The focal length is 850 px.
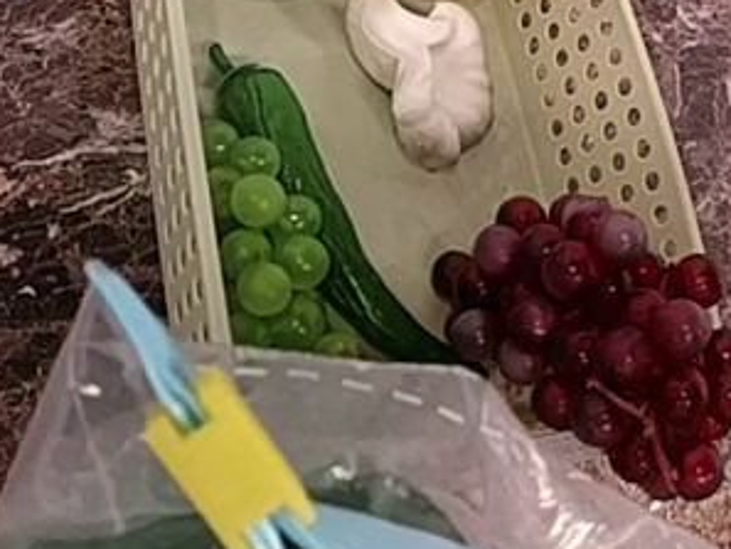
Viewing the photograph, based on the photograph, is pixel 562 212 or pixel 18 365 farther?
pixel 562 212

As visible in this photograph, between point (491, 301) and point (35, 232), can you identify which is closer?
point (35, 232)

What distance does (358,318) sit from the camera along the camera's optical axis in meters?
0.33

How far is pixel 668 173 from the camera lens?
0.34 m

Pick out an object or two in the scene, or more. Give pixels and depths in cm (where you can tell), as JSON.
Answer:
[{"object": "white bulb", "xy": [422, 65], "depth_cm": 34.3}, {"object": "pale green lattice basket", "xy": [158, 102]}, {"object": "long green pod", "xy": [321, 193], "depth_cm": 32.0}, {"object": "yellow slider", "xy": [230, 466]}]

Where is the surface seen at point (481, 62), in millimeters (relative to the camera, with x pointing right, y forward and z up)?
(54, 382, 98)

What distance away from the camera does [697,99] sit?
494 mm

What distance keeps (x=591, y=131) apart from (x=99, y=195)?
21.7 cm

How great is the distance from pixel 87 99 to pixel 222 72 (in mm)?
56

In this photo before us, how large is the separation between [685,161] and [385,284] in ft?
0.74

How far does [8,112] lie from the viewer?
11.97 inches

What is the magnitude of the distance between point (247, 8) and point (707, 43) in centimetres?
32.3

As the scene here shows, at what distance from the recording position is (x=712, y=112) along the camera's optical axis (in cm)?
49.7

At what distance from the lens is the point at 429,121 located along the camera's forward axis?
1.151 feet

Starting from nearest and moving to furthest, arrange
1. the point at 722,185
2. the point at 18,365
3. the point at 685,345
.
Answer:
the point at 685,345 → the point at 18,365 → the point at 722,185

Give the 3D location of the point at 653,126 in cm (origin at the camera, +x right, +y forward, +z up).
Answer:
(12.3, 34.4, 6.3)

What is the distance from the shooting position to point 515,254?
305mm

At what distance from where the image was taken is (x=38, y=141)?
0.31 metres
